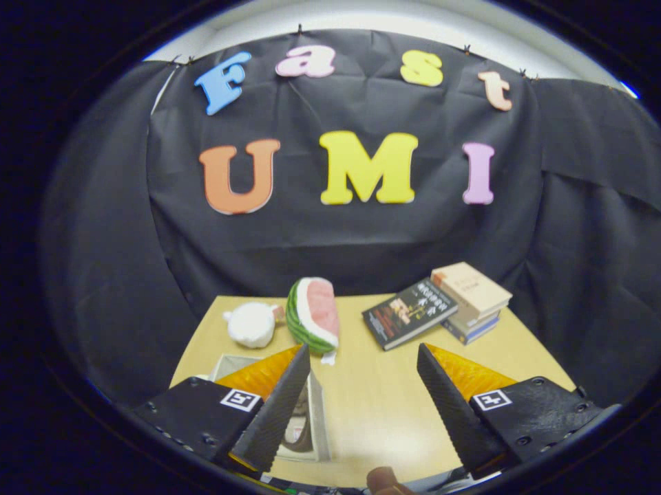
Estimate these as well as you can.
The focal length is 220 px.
What is the distance between the camera and the watermelon-slice plush at [315, 315]?
[A] 56.3 centimetres [B] 25.9 centimetres
A
hey which is further back, the wooden table at [372, 405] or point [366, 122]
[A] the wooden table at [372, 405] [B] point [366, 122]
B
Say whether the white plush at [250, 324] is located less than 100 centimetres from the camera that shot this.
[A] No [B] Yes
B
